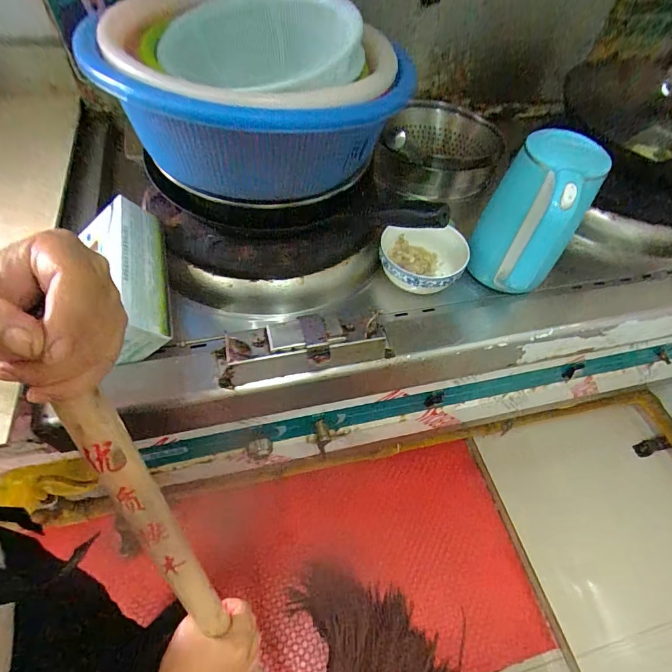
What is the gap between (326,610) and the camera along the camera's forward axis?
1.037 meters

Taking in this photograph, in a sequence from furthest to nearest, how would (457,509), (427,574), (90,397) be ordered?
(457,509)
(427,574)
(90,397)

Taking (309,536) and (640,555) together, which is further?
(640,555)

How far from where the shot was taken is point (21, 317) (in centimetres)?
17.8

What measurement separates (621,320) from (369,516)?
86.9 centimetres

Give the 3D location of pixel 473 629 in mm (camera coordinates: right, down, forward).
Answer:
(365, 781, 1048)

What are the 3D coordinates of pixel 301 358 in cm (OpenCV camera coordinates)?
(-4.5, 2.9, 51.5)

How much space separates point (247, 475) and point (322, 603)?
1.274ft

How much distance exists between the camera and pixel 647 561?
1263mm

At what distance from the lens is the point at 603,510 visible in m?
1.353

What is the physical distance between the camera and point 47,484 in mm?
840

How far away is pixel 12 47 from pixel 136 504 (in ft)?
3.180

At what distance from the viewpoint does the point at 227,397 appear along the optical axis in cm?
53.0

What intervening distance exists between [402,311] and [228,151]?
375 millimetres

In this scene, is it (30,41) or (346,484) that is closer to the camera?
(30,41)

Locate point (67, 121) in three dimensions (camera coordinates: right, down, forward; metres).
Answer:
(-0.566, -0.452, 0.831)

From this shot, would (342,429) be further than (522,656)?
No

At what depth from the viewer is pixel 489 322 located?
0.621 m

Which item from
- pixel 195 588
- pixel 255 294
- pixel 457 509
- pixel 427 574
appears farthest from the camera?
pixel 457 509

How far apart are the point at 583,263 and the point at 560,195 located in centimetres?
40.3

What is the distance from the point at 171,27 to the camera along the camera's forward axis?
23.41 inches

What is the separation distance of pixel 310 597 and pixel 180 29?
1257mm

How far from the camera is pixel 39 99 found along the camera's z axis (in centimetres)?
81.0
